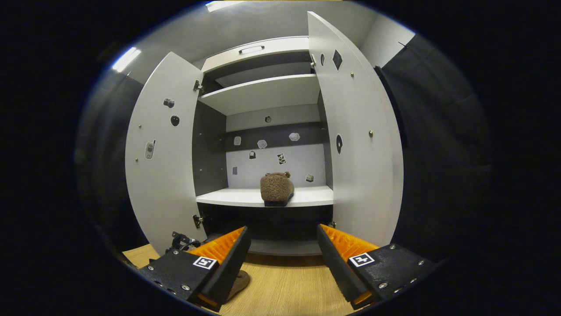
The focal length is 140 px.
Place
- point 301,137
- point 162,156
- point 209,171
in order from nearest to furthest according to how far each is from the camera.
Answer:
point 162,156, point 209,171, point 301,137

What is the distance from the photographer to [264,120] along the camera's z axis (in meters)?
0.735

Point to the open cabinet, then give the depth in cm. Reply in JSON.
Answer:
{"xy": [263, 94], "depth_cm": 50.2}

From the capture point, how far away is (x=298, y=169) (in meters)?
0.713

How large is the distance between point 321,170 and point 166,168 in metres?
0.671

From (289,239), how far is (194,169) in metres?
0.456

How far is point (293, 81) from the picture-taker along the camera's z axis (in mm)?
420

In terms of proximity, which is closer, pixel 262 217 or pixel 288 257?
pixel 288 257

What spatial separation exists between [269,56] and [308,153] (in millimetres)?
557

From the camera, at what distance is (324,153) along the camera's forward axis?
26.97 inches

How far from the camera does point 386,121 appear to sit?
0.104 meters

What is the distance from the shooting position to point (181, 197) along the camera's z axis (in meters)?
0.355

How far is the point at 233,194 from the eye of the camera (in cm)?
52.4

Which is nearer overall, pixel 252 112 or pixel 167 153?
pixel 167 153

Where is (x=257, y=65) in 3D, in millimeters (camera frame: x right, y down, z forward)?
(-105, -473, 465)

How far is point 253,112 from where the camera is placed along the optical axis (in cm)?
74.2

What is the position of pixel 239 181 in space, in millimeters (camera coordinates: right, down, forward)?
(-238, 128, 751)

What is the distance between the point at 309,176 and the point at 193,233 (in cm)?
60.6
